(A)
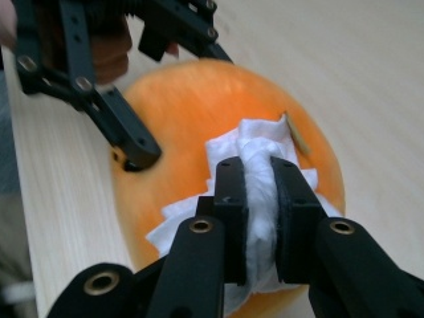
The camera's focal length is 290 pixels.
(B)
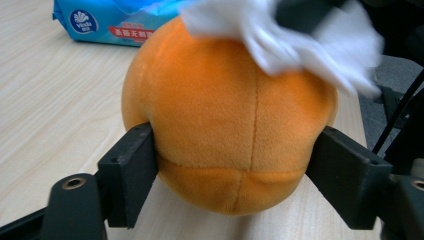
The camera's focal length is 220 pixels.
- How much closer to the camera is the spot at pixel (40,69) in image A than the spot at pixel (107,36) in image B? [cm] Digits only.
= 14
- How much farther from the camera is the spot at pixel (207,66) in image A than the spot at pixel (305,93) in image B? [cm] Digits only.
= 8
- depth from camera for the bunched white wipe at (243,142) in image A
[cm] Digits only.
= 11
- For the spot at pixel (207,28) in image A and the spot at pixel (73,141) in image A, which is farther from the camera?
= spot at pixel (73,141) in image A
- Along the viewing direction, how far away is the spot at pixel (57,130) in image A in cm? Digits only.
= 27
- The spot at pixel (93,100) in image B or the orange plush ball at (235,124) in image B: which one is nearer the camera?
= orange plush ball at (235,124) in image B
